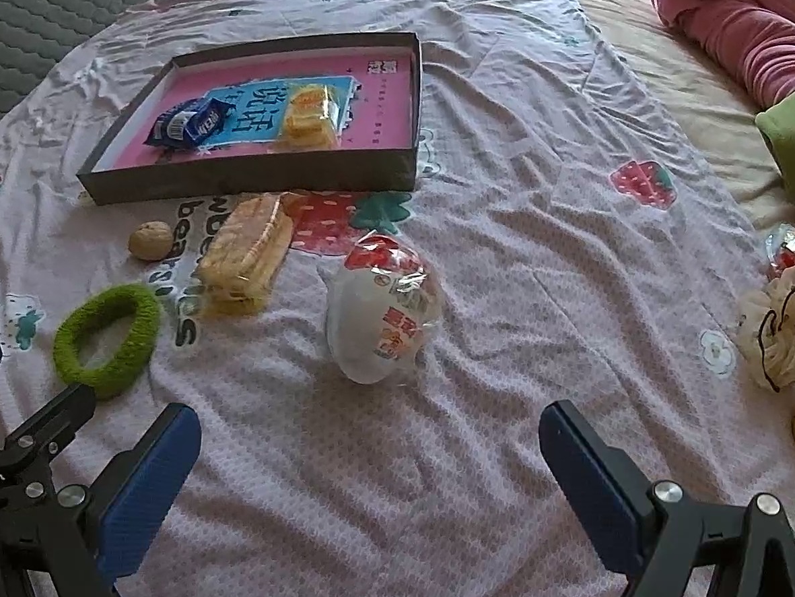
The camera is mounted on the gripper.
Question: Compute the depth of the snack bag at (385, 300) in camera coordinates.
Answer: About 0.172 m.

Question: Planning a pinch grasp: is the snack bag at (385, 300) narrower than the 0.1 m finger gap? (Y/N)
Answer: Y.

